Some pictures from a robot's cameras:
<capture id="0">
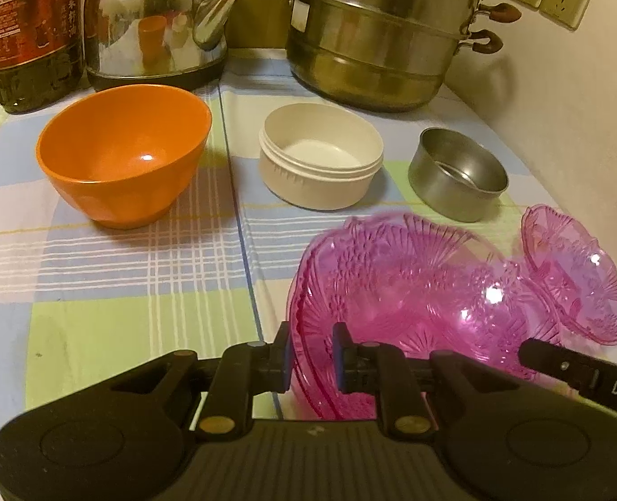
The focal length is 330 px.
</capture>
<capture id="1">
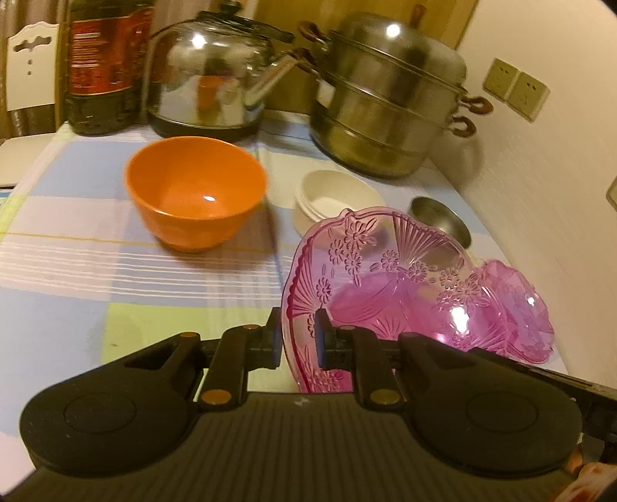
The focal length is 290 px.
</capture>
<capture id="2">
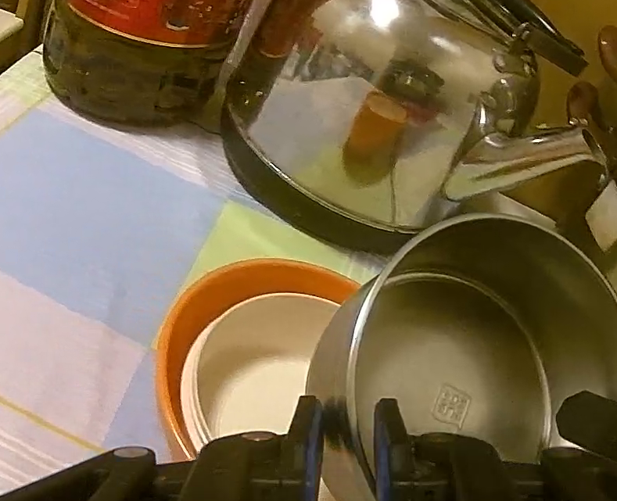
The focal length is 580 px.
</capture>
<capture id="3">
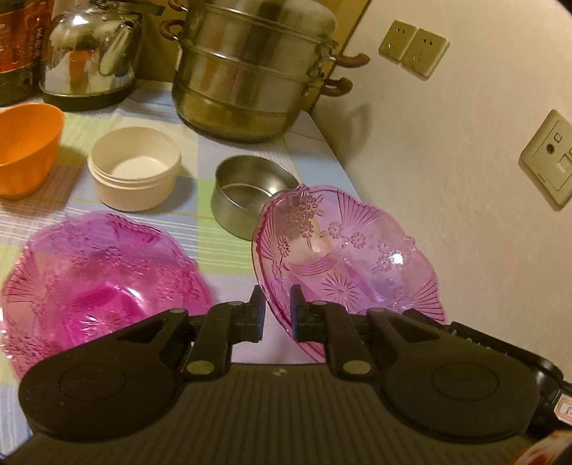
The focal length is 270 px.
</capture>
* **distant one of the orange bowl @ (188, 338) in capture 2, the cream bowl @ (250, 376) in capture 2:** The cream bowl
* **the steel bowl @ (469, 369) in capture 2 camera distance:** 20.7 centimetres
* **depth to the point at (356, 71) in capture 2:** 38.1 centimetres
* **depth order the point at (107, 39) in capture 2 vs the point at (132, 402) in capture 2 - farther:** The point at (107, 39) in capture 2
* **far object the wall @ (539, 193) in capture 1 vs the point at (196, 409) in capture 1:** The wall @ (539, 193) in capture 1
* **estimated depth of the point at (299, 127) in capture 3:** 59.6 centimetres
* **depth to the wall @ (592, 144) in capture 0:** 33.4 centimetres
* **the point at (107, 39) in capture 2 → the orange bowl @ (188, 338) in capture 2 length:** 24.5 centimetres
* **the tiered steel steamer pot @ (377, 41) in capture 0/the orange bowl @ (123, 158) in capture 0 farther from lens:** The tiered steel steamer pot
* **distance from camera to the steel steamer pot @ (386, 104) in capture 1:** 41.0 centimetres
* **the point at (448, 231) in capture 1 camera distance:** 42.2 centimetres
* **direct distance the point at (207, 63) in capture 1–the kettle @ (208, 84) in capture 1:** 3.6 centimetres
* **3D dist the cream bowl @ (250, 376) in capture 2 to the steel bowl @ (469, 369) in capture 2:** 13.0 centimetres
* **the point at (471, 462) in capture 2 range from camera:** 9.2 centimetres
